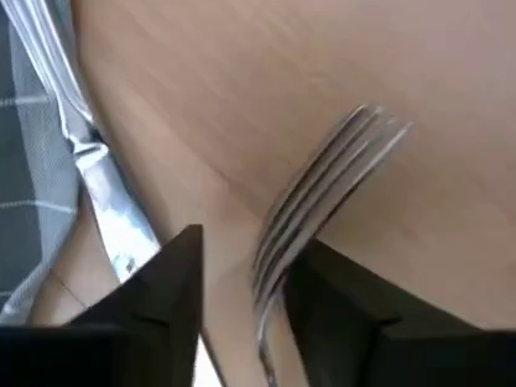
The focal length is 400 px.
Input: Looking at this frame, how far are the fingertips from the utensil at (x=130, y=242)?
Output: 38 millimeters
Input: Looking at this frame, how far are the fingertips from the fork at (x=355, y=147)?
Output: 37 millimeters
